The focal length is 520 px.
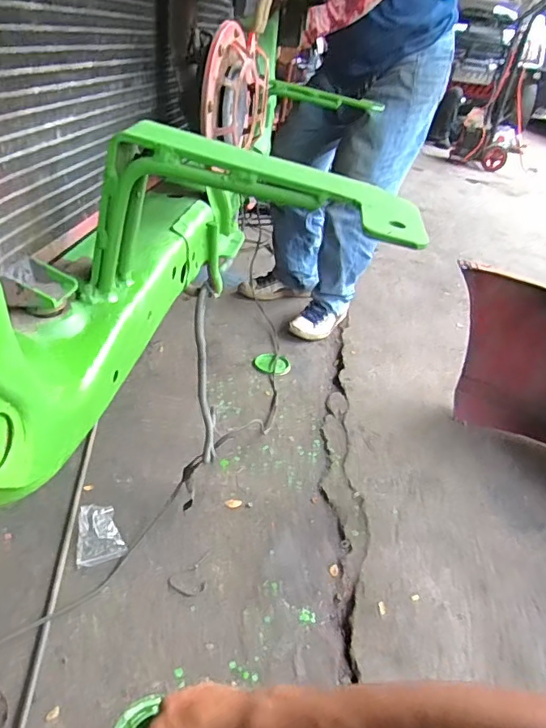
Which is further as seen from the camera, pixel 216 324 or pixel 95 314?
pixel 216 324

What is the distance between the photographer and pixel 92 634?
2.424ft

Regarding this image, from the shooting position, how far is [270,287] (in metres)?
1.778

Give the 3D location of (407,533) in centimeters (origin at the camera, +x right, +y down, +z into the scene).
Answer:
(24.9, 31.3, 95.1)

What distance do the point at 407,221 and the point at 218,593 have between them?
71.9cm

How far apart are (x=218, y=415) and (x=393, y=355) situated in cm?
58.9

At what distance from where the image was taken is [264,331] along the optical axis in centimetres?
156.2

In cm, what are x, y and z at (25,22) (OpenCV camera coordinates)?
(-13.1, -18.1, 27.3)

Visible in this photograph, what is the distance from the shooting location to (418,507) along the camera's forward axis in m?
1.012

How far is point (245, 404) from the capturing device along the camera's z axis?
4.093ft

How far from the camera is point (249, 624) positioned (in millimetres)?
778

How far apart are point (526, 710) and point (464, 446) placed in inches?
37.02

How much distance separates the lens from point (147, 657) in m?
0.721

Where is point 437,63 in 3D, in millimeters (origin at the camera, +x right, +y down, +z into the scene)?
(404, -736, 1266)

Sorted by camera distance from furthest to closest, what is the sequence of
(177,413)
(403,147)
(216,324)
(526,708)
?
(216,324) > (403,147) > (177,413) > (526,708)

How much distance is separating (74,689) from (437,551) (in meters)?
0.614

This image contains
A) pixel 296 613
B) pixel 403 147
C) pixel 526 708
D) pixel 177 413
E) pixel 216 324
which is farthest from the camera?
pixel 216 324

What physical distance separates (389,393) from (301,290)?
587mm

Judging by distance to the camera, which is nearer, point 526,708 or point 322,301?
point 526,708

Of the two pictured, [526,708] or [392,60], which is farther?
[392,60]

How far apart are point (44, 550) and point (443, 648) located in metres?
0.640

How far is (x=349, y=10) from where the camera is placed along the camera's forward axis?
113.7 centimetres

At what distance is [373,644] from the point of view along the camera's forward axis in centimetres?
75.9
